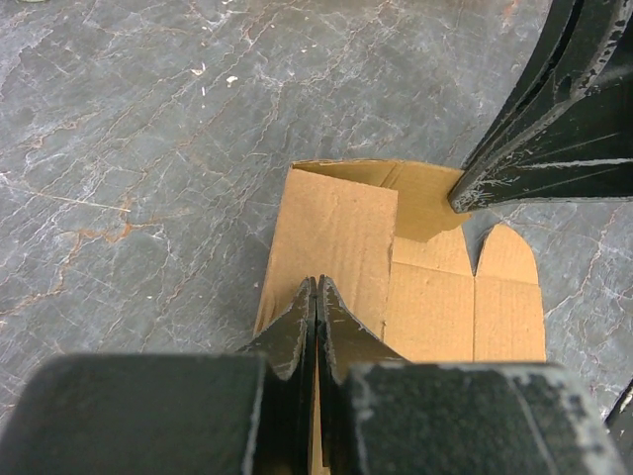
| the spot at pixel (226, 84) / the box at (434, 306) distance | 21.7cm |
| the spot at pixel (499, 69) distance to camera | 34.0cm |
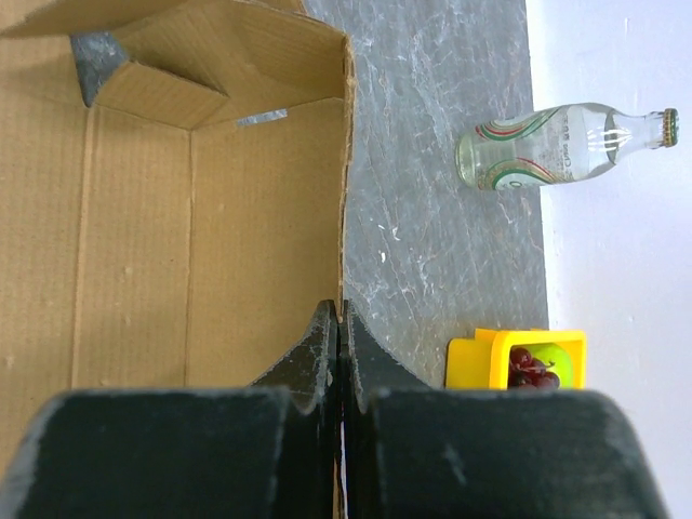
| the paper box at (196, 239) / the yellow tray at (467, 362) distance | 27.2cm |
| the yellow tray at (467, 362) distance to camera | 38.0cm |
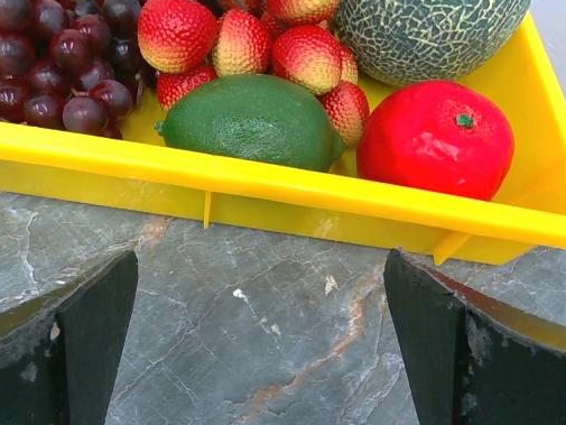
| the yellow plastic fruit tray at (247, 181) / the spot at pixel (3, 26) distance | 13.9cm |
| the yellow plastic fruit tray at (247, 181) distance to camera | 17.8cm |
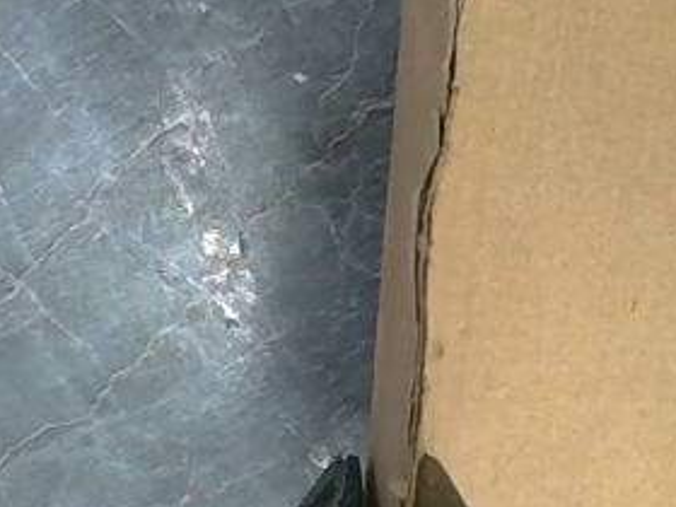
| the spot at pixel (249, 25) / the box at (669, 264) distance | 7.8cm |
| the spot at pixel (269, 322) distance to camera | 16.1cm |
